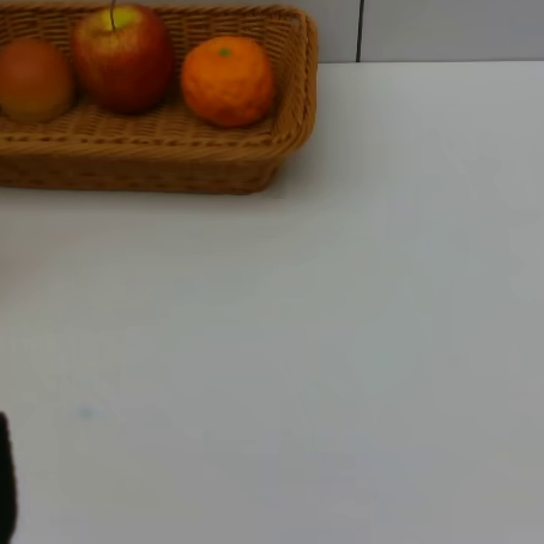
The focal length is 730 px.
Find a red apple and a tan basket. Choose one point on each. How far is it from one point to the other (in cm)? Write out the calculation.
Red apple: at (120, 43), depth: about 56.7 cm
Tan basket: at (163, 149), depth: about 50.2 cm
Offset in the image plane: about 10.0 cm
Depth offset = 56.7 - 50.2 = 6.5 cm
Distance = sqrt(offset in the image plane^2 + depth offset^2) = sqrt(10.0^2 + 6.5^2) = 11.9 cm
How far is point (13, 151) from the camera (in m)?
0.503
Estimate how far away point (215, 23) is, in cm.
63.8
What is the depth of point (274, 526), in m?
0.391
